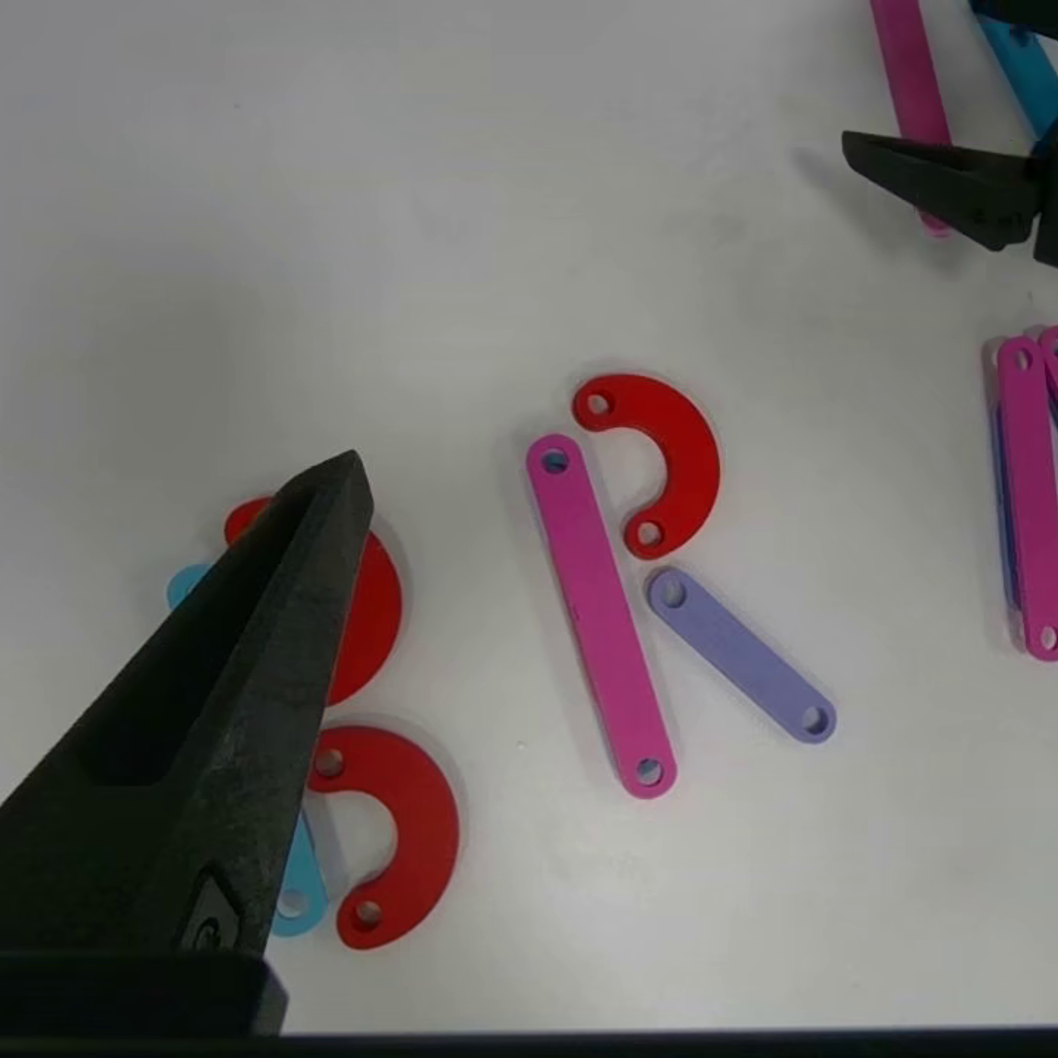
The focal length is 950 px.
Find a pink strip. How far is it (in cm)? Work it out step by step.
Pixel: (559, 472)
Edge pixels: (548, 435), (653, 796)
Size in pixels = √((653 - 548)² + (796 - 435)²) = 376 px
True size ≈ 13.2 cm
Depth = focal length × true size / size in pixels = 950 × 13.2 / 376 = 33.4 cm
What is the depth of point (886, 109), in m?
0.394
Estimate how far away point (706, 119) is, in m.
0.374
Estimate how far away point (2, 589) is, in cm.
29.6
